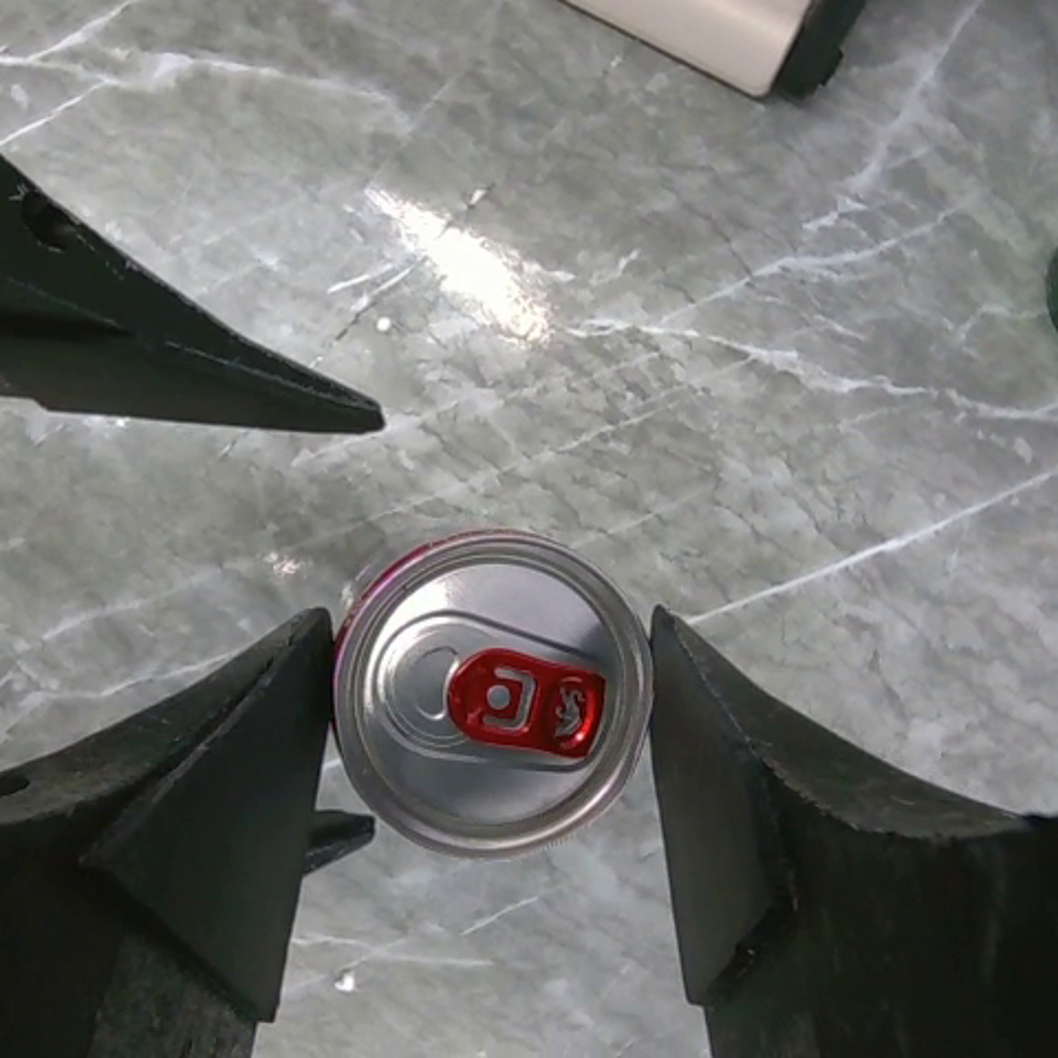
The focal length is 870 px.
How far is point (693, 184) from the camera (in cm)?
30.4
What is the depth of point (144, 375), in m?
0.15
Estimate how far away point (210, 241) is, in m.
0.31
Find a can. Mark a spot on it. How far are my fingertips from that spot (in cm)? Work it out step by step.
Where the fingertips would meet: pixel (487, 631), depth ≈ 14.9 cm
Can: pixel (494, 671), depth ≈ 13.7 cm
Forward = object depth − fingertip depth = 13.7 − 14.9 = -1.2 cm
Right of the fingertips ≈ 0.2 cm
Down from the fingertips ≈ 0.5 cm
Total distance = √(forward² + right² + down²) = √((-1.2)² + 0.2² + 0.5²) = 1.3 cm
